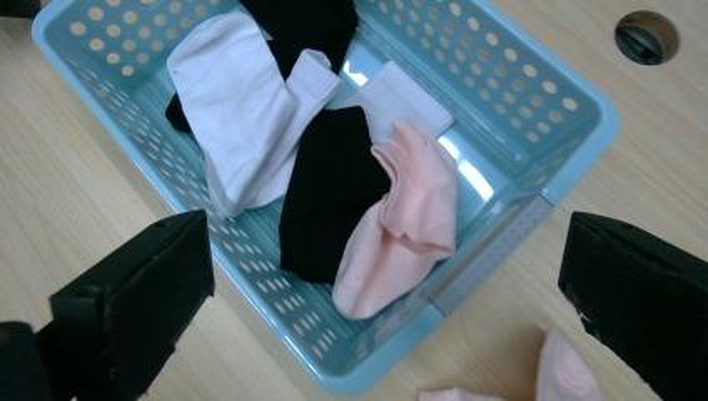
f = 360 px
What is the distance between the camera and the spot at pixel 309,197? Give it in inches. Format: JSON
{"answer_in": 9.5}
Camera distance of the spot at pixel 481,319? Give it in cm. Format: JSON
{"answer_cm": 25.2}
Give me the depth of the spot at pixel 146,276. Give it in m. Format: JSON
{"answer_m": 0.063}
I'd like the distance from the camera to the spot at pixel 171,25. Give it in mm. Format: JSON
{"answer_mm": 283}
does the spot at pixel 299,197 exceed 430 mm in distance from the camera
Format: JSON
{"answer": false}
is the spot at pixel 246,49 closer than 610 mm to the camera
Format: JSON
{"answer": true}
